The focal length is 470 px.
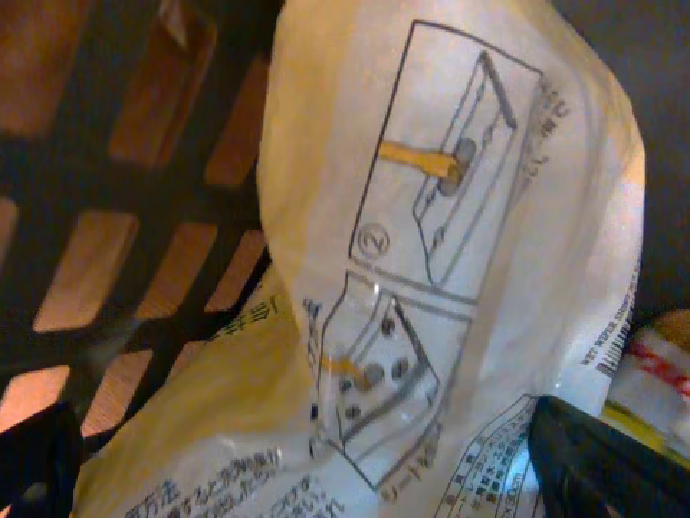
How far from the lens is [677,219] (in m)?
0.119

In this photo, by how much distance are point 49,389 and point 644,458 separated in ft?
0.363

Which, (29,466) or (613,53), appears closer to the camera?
(29,466)

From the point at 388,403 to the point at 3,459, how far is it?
0.063 metres

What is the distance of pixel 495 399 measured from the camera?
8.5cm

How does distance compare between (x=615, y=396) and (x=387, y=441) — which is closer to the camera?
(x=387, y=441)

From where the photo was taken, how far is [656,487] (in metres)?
0.065

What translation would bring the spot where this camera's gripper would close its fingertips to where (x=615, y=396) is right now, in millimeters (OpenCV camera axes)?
(74, 0, 24)

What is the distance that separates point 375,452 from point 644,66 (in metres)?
0.107

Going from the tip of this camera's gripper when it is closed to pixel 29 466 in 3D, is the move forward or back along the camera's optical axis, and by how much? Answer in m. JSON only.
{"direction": "back", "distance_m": 0.020}

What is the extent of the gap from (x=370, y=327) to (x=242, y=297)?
2.68 inches

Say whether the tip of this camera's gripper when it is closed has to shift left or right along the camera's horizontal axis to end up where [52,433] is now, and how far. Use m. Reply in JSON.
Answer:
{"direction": "left", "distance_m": 0.046}

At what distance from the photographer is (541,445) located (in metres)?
0.091

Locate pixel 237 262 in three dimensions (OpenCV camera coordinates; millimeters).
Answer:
(-29, 1, 125)

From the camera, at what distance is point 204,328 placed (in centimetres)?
12.9

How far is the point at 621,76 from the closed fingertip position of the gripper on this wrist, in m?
0.110

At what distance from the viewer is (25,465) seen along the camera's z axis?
0.074 m

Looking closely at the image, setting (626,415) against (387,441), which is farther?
(626,415)

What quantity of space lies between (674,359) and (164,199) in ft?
0.399

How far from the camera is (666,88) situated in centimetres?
11.3

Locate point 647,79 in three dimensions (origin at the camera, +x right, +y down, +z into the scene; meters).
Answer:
(0.071, -0.042, 0.114)

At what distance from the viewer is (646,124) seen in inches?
4.52

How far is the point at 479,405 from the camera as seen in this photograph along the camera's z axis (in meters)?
0.084

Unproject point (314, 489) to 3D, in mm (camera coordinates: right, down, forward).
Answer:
(-5, 39, 79)

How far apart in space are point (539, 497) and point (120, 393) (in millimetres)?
99
